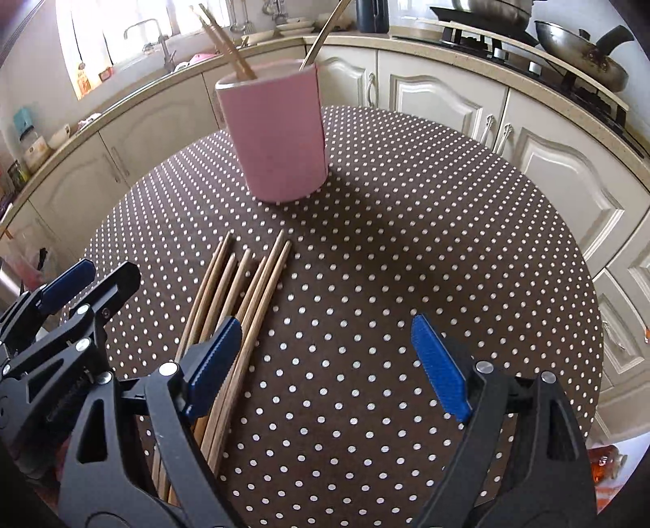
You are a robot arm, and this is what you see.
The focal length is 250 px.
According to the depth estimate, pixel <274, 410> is 12 cm from the camera.
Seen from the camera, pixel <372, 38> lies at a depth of 53 cm.
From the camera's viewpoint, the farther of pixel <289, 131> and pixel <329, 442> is pixel <289, 131>.
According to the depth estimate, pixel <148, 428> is 10 cm from the camera.
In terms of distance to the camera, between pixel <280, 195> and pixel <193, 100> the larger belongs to pixel <193, 100>.
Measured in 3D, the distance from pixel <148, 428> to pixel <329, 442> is 12 cm.
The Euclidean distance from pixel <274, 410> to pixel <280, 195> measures 17 cm.
